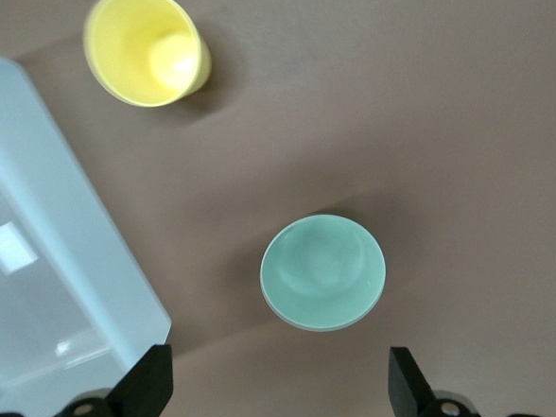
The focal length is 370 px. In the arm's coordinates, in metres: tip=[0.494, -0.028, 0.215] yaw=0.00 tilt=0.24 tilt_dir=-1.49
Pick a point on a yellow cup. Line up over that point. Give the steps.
Yellow cup: pixel (147, 54)
Where the gripper would land: (290, 206)
Offset right in the image ≈ -0.121 m
Offset up in the image ≈ 0.145 m
Image right, in the arm's axes = (cos(yaw), sin(yaw)) = (cos(0.00), sin(0.00)) = (1.000, 0.000)
Image up, in the arm's axes = (-sin(yaw), cos(yaw)) = (0.000, 1.000)
Move = offset right · image right + offset up · image up = -0.121 · (1.000, 0.000) + 0.145 · (0.000, 1.000) = (-0.121, 0.145) m
Goal = tip + move = (0.494, -0.028) + (-0.121, 0.145) = (0.373, 0.117) m
Length of the move = √((-0.121)² + 0.145²) = 0.189 m
Lined up before the move (within 0.02 m)? 0.189 ≥ 0.02, so no
